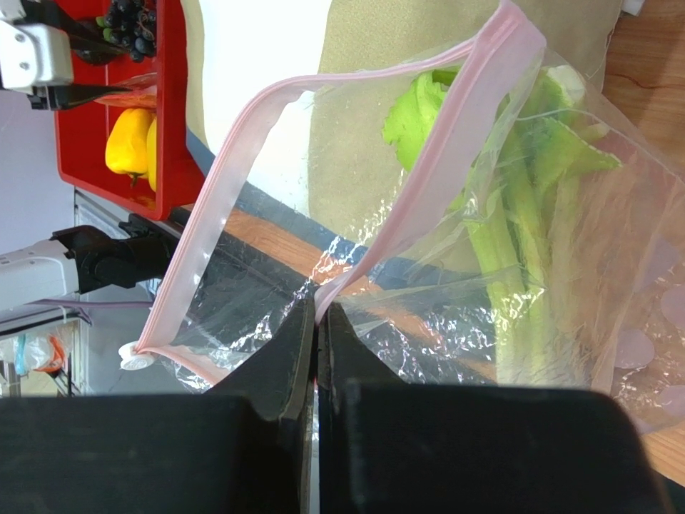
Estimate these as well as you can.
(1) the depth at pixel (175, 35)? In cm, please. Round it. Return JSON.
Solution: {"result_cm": 48}
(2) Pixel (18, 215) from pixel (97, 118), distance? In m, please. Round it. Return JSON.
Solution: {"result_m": 0.25}
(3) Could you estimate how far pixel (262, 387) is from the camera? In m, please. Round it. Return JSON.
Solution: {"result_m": 0.08}
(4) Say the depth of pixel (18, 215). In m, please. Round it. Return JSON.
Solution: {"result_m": 0.77}
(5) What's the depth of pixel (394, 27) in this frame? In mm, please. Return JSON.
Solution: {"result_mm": 236}
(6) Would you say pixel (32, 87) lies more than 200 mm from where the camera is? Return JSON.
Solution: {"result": true}
